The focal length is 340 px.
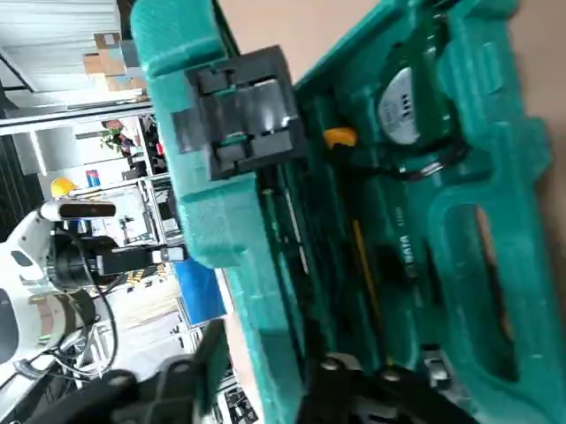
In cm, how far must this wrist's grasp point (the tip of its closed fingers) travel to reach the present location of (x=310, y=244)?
9.0

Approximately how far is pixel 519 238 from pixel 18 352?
0.605 meters

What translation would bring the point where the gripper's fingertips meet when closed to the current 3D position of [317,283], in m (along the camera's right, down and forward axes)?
(0.030, -0.009, 0.065)

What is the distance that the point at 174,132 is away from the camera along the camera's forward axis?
13.0 cm

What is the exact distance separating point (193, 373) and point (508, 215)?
0.511 ft

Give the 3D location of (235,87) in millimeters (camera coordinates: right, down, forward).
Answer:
(-18, -47, 128)

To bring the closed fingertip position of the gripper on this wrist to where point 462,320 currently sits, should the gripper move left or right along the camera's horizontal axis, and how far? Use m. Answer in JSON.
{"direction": "right", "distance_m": 0.113}

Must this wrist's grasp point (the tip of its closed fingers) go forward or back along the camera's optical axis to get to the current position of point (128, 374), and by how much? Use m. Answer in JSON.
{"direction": "back", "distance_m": 0.051}

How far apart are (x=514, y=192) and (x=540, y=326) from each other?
2.56 inches

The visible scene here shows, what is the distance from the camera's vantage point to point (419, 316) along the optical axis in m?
0.240

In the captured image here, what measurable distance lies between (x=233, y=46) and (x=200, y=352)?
128 millimetres

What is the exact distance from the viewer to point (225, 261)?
0.136 meters

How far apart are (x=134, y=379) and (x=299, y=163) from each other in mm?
182

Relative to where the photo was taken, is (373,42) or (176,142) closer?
(176,142)

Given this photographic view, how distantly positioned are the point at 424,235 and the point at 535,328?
75mm

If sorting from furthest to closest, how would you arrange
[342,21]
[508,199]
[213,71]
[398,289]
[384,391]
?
[342,21] > [398,289] > [508,199] > [213,71] > [384,391]

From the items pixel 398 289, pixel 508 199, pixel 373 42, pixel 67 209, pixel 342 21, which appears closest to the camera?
pixel 508 199

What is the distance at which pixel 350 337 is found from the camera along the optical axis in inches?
11.47

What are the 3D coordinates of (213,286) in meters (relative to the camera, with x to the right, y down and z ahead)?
(-0.219, 0.227, 1.060)

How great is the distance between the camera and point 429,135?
0.622ft

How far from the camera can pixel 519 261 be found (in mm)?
162

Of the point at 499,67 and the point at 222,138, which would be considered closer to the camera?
the point at 222,138

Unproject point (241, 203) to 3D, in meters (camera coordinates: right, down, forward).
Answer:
(-0.016, -0.004, 0.133)

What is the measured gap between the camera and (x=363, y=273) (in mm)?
283

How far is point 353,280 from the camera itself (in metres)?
0.294

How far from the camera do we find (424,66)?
0.184 m

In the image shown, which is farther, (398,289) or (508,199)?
(398,289)
